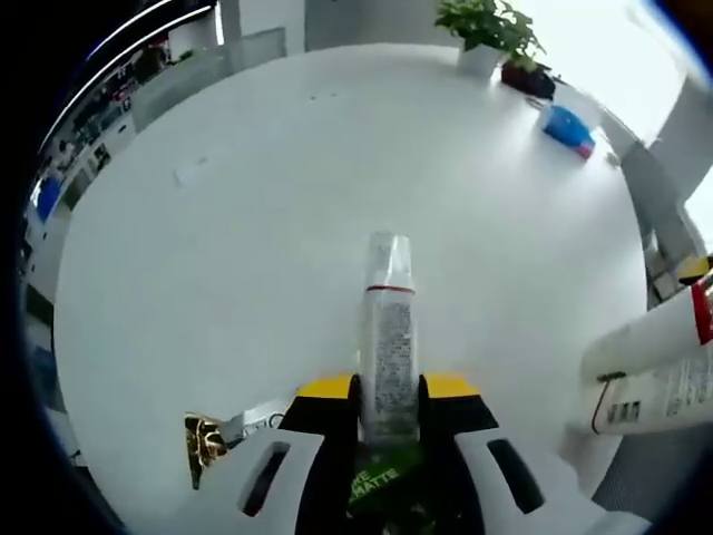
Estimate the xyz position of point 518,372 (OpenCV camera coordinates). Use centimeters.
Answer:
(9.8, 7.0, 13.6)

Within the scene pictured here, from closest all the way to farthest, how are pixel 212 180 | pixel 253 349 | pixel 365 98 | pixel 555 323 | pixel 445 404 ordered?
pixel 445 404, pixel 253 349, pixel 555 323, pixel 212 180, pixel 365 98

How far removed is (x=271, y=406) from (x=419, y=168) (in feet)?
0.774

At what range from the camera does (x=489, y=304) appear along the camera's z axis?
158 millimetres

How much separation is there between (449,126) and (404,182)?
15.6 centimetres

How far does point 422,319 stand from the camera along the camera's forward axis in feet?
0.491

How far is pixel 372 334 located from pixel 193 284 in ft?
0.489

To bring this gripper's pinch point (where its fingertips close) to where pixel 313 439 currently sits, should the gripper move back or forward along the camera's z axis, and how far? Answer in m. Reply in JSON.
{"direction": "back", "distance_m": 0.067}

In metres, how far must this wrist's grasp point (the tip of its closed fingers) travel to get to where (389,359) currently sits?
0.018

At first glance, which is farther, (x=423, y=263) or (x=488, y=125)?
(x=488, y=125)

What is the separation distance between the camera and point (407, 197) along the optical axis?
19.7cm

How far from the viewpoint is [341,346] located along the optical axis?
0.453ft

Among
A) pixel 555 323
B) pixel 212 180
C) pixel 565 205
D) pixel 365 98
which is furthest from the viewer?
pixel 365 98

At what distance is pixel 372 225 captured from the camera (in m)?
0.180

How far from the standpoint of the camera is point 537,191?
0.230 meters

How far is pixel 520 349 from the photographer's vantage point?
14.4 cm

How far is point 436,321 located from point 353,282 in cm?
6.0

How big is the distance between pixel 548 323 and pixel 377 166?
0.210 m

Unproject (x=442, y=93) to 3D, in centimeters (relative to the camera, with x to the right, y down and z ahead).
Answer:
(12.2, -35.1, 34.9)

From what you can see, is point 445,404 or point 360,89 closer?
point 445,404

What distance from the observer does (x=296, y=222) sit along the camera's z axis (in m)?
0.177

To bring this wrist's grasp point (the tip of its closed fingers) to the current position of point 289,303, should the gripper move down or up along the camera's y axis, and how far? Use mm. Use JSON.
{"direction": "up", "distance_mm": 31}

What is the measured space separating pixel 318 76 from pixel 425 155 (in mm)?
370

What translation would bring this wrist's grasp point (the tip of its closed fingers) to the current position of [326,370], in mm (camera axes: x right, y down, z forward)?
(-29, 7, 6)

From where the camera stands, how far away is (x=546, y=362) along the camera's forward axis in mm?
139

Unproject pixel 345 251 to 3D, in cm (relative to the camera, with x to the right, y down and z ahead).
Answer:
(-2.5, -1.6, 16.8)

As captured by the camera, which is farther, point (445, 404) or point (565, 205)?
point (565, 205)
